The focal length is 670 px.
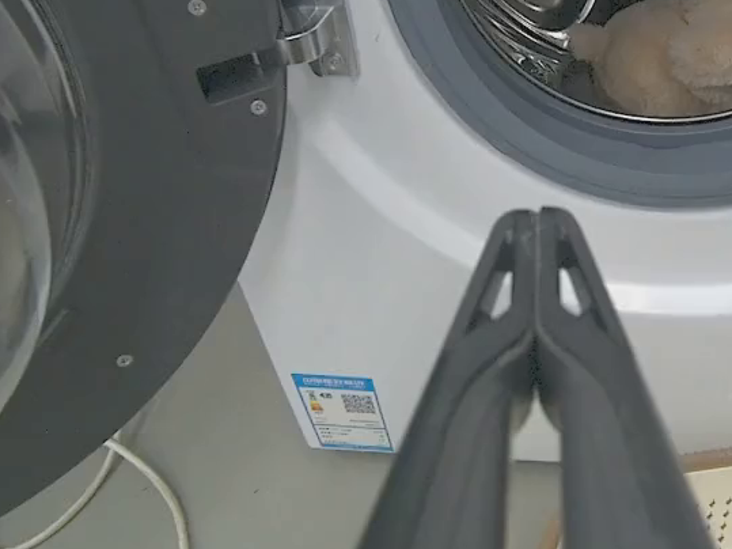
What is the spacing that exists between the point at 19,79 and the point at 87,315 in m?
0.127

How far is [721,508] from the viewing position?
46.1 centimetres

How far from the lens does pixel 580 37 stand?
60.9 centimetres

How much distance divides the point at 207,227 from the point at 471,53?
17.2 cm

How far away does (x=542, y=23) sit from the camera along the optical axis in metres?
0.696

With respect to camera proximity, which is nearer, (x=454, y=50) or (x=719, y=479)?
(x=454, y=50)

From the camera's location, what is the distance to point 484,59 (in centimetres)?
39.4

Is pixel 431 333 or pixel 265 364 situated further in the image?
pixel 265 364

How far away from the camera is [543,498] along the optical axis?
1.914 ft

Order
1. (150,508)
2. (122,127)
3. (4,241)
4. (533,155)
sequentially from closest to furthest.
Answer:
(4,241)
(122,127)
(533,155)
(150,508)

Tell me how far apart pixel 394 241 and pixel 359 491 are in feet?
0.981

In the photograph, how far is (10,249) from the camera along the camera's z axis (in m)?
0.268

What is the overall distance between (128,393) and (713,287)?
1.186ft

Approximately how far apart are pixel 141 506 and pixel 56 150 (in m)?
0.479

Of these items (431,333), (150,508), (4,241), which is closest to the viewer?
(4,241)

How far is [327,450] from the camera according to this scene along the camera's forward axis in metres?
0.701

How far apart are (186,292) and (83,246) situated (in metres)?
0.059

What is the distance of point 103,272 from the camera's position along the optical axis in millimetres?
367

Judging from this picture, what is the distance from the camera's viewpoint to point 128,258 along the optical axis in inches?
14.50

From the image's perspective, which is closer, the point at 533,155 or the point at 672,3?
the point at 533,155

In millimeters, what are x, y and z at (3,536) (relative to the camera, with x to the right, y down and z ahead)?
(-315, 230, 725)

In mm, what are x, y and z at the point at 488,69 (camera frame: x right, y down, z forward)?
(71, -125, 398)

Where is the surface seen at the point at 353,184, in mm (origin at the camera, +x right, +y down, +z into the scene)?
(-9, -57, 433)
